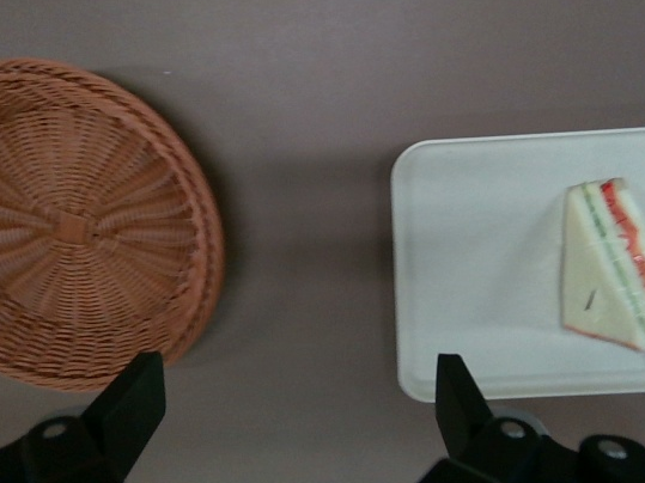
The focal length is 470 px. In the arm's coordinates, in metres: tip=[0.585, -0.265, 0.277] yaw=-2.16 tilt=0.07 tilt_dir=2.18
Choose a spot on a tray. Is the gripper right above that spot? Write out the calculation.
Tray: at (467, 276)
Spot straight below the gripper: (331, 198)
Offset right in the picture ≈ 0.128 m
Offset up in the picture ≈ -0.077 m
Picture right, in the arm's axes = (cos(yaw), sin(yaw)) = (cos(-2.16), sin(-2.16)) = (-0.556, -0.831)
Picture up, in the arm's axes = (-sin(yaw), cos(yaw)) = (0.831, -0.556)
Move = offset right × picture right + offset up × picture up = 0.128 × (-0.556, -0.831) + (-0.077) × (0.831, -0.556) = (-0.135, -0.064) m
New position = tip + move = (0.585, -0.265) + (-0.135, -0.064) = (0.450, -0.329) m
Distance to move = √((-0.135)² + (-0.064)²) = 0.149 m
Lined up (within 0.02 m)? 0.149 ≥ 0.02, so no
